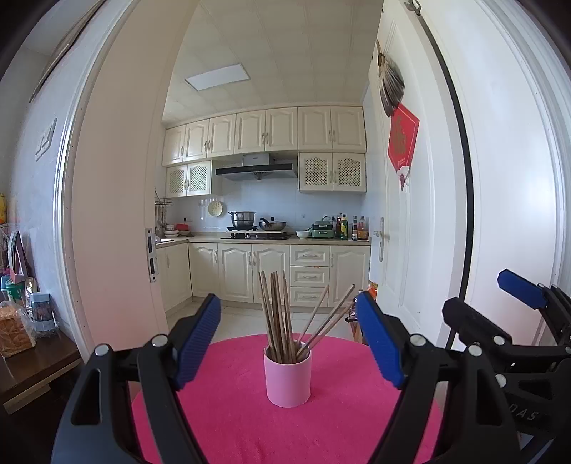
Question: How far is the bright magenta cloth @ [250, 421] from where the picture was taken? [m] No need to be exact.
Answer: 0.3 m

Question: Give the depth of the spot at [208, 236] relative to the camera. [m] No need to be exact.
Answer: 2.6 m

Question: How far do you reckon the spot at [208, 236] is from the bright magenta cloth @ [250, 421]? [m] No need to be exact.
Answer: 2.5 m

